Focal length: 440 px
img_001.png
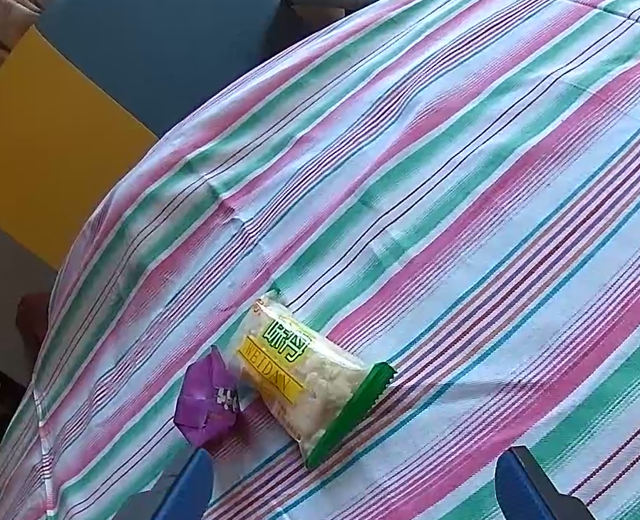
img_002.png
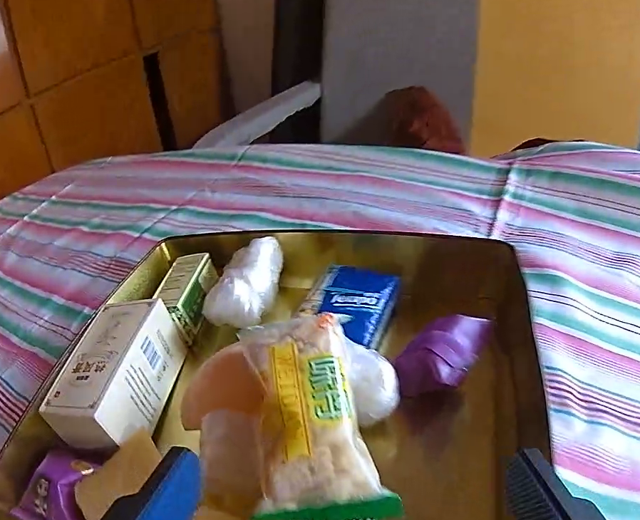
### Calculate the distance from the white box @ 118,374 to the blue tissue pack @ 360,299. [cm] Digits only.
15.4

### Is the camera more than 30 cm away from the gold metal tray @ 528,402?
no

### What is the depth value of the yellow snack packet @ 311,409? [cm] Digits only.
17.6

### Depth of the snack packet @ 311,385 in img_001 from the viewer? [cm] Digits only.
20.1

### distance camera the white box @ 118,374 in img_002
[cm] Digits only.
22.1

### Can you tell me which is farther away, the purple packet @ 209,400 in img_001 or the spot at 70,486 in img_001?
spot at 70,486 in img_001

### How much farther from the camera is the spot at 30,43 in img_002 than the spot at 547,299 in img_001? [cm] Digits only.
59.9

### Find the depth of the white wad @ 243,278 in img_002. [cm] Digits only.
29.3

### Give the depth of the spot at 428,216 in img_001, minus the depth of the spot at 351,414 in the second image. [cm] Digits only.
6.5

